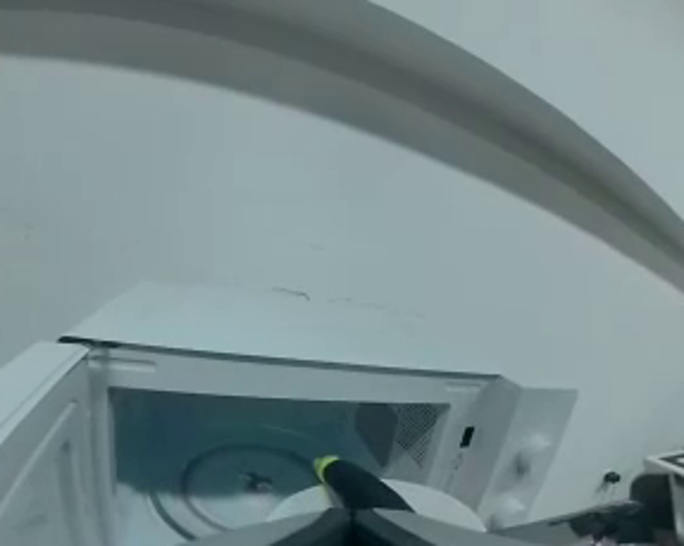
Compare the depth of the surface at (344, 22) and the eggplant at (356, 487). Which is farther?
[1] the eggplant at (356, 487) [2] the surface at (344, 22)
2
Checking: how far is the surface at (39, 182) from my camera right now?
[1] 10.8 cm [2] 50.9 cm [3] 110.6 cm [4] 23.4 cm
2
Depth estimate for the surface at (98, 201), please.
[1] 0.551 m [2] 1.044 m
1
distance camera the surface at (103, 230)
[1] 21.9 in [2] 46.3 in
1
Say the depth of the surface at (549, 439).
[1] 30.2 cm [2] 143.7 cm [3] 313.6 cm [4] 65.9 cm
1
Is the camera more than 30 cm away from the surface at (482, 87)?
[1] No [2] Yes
2
